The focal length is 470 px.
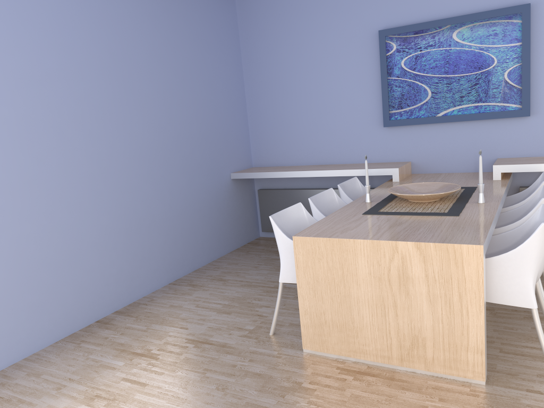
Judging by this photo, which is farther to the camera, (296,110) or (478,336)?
(296,110)

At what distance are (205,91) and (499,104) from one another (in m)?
2.73

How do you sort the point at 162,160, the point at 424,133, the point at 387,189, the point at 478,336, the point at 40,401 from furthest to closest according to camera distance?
the point at 424,133 → the point at 162,160 → the point at 387,189 → the point at 40,401 → the point at 478,336

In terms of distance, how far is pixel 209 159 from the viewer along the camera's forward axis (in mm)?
4784

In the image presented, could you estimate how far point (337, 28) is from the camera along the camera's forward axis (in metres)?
4.68

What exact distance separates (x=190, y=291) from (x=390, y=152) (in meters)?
2.35

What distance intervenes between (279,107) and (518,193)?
2.57 m

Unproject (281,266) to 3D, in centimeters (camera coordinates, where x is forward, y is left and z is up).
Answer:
(297, -6, -39)

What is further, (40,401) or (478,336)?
(40,401)

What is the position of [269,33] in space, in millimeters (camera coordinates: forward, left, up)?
(5059, 31, 1828)

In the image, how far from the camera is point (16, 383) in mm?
2782

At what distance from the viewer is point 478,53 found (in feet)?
13.3

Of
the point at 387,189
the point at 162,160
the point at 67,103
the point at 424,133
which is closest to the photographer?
the point at 67,103

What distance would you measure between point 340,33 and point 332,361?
329 centimetres

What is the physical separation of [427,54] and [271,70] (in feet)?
5.46

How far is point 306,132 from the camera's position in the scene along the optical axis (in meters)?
5.08

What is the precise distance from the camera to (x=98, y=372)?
111 inches

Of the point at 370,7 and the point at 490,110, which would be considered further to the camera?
the point at 370,7

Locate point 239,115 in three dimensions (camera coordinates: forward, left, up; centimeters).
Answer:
(526, 36, 99)

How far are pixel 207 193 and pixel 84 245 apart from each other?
1.53 metres

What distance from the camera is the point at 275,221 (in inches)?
121

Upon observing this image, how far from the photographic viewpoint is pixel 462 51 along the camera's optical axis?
162 inches

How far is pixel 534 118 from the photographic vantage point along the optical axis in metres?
4.01
